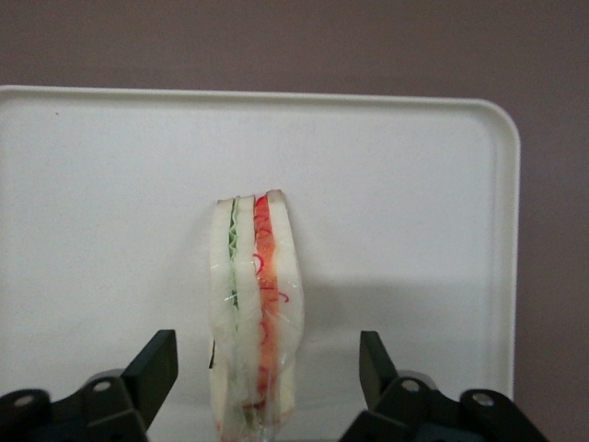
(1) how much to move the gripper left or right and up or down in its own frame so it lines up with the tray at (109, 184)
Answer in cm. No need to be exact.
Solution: left: 12 centimetres and up: 7 centimetres
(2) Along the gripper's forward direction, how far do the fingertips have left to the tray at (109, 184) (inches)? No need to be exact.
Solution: 4 inches
